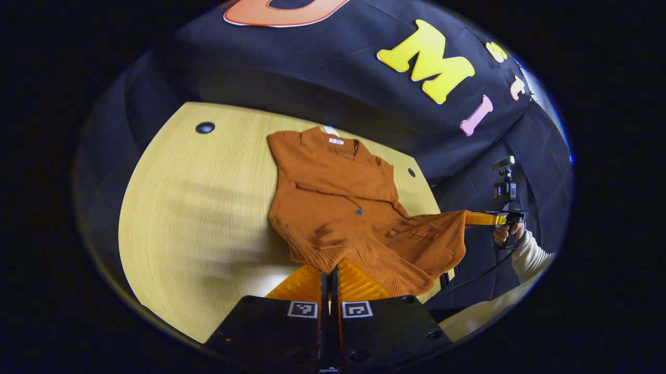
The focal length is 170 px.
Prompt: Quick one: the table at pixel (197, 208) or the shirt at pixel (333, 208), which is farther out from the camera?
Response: The shirt.

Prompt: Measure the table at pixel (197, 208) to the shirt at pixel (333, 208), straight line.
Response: 29.9 cm.

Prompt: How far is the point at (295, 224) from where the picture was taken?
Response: 31.8 cm.

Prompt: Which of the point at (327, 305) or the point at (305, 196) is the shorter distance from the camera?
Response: The point at (327, 305).

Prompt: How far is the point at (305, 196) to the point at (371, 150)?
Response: 38.3 cm.

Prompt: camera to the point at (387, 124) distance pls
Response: 53.2 cm.

